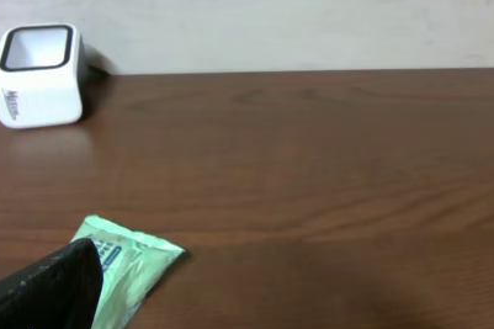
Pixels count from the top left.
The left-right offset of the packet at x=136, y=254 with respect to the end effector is 11 centimetres to the left.
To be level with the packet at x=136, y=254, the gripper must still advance 14 centimetres.
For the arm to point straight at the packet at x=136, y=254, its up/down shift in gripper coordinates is 12 centimetres down.
